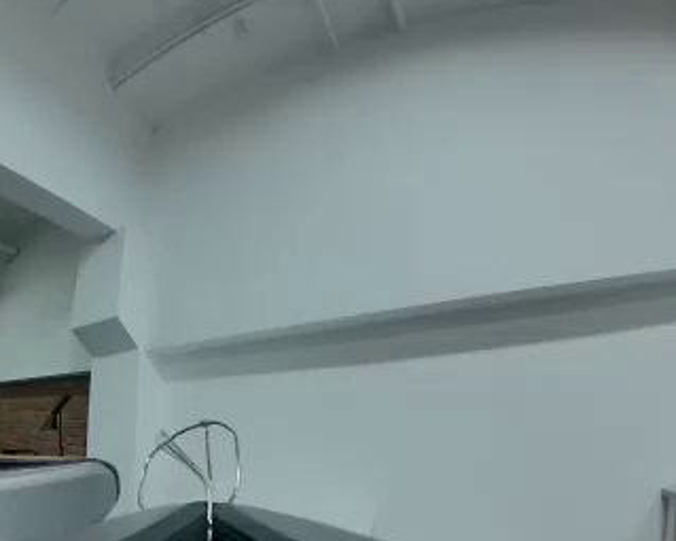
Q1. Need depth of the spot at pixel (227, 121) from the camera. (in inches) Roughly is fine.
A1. 71in

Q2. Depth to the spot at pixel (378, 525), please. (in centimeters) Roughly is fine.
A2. 97cm

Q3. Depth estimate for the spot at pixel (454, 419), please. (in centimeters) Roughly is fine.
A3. 110cm

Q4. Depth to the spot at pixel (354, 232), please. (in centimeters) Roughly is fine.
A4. 131cm

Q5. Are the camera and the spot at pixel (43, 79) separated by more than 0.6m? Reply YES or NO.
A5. YES

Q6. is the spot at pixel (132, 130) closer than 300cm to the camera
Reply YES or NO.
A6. YES

